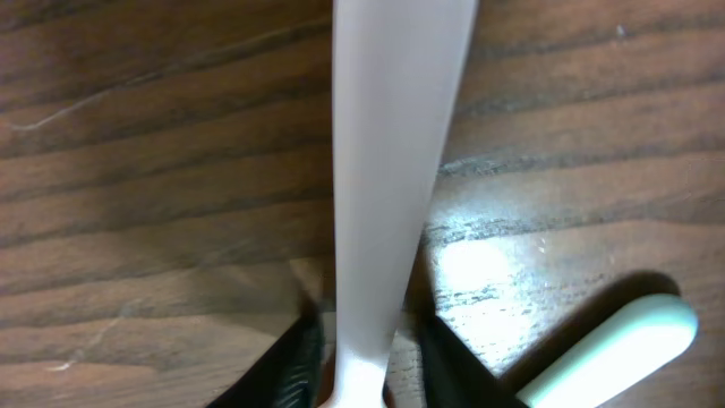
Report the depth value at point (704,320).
Roughly 9.8 cm.

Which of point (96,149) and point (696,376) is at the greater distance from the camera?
Point (696,376) is farther.

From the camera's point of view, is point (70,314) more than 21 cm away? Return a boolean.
false

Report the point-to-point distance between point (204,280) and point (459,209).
~6.2 cm

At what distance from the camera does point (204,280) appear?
Roughly 8.8 cm.

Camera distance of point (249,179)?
Roughly 7.6 cm.

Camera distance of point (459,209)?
Estimated at 8.0 cm.

